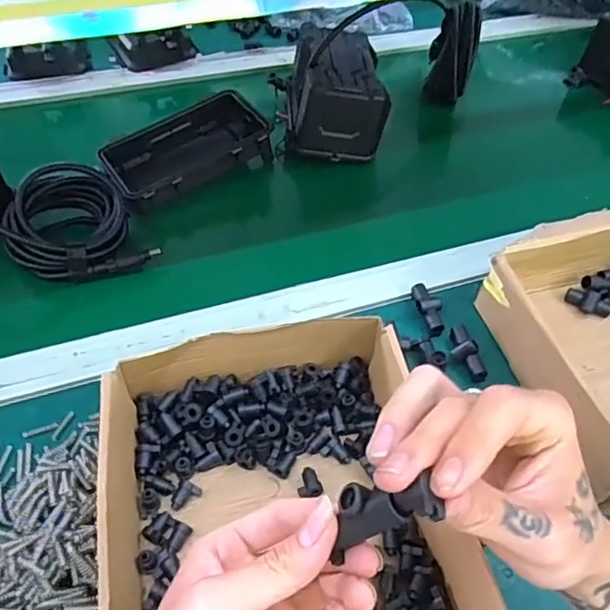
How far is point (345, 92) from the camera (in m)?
0.61
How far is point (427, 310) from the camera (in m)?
0.48
